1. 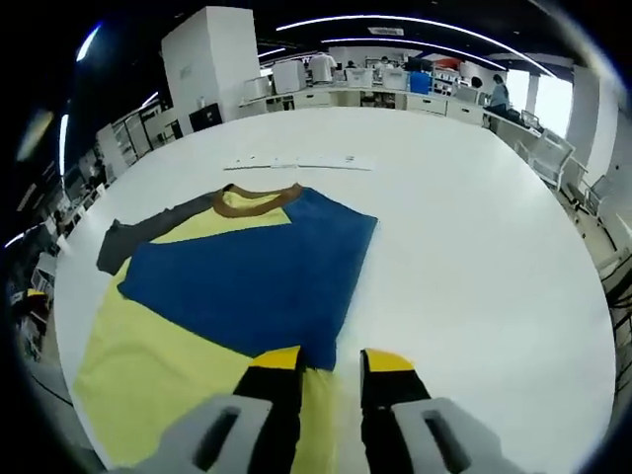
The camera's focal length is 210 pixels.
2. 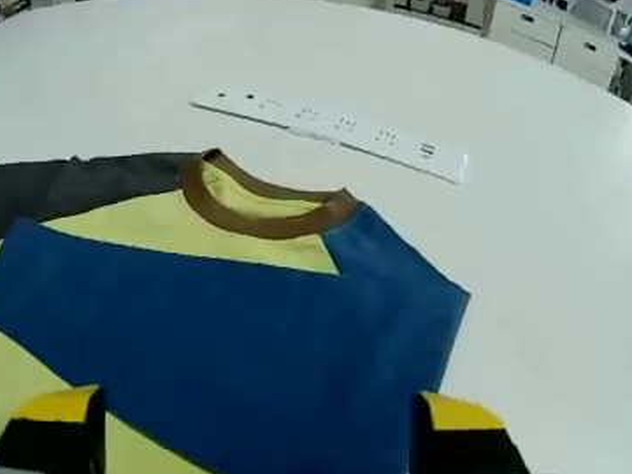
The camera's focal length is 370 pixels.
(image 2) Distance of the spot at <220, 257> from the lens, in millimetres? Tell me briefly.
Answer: 233 mm.
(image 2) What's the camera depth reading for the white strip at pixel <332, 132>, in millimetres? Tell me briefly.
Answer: Around 350 mm.
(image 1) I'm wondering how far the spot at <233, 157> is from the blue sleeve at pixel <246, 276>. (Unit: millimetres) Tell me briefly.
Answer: Close to 367 mm.
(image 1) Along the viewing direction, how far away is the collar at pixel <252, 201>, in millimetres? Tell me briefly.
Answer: Maybe 256 mm.
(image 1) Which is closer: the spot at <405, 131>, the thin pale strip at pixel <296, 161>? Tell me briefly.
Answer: The nearer one is the thin pale strip at pixel <296, 161>.
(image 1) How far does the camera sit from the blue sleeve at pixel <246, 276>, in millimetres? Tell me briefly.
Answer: It's 174 mm away.
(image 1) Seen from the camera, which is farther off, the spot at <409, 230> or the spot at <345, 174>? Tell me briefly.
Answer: The spot at <345, 174> is the farther one.
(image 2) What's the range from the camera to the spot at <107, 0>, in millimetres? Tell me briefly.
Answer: That's 909 mm.
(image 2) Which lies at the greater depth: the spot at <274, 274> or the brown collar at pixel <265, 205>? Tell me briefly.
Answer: It's the brown collar at pixel <265, 205>.
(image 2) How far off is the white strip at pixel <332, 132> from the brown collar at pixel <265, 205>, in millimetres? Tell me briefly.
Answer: 126 mm
